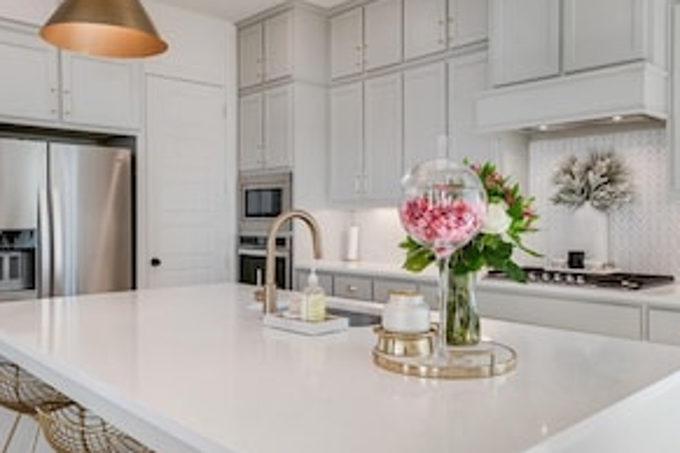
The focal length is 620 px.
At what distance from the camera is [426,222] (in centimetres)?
137

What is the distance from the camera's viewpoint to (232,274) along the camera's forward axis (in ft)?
16.2

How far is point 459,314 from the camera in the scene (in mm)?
1455

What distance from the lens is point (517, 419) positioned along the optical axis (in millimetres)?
1067

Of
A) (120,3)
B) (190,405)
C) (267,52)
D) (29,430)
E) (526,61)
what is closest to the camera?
(190,405)

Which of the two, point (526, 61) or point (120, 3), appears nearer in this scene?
point (120, 3)

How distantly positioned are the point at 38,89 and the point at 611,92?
3002 mm

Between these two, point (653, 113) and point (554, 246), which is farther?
point (554, 246)

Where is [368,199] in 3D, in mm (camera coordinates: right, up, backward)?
(201, 187, -4337)

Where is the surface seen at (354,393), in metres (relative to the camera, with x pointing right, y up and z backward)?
(0.03, -0.33, -1.24)

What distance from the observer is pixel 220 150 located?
487 centimetres

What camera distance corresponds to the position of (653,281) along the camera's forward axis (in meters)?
2.91

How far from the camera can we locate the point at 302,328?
72.6 inches

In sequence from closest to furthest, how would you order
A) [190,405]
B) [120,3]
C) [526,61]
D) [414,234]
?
[190,405], [414,234], [120,3], [526,61]

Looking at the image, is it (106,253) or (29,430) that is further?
(106,253)

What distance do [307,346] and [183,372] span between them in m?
0.38

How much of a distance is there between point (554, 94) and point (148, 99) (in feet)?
9.11

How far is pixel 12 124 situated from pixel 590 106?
3.12 metres

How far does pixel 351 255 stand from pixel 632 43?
243 centimetres

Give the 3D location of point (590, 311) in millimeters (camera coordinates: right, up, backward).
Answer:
(1149, -391, -2840)

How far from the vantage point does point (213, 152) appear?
190 inches

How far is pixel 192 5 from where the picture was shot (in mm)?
4615

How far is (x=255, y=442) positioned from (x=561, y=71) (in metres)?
2.69
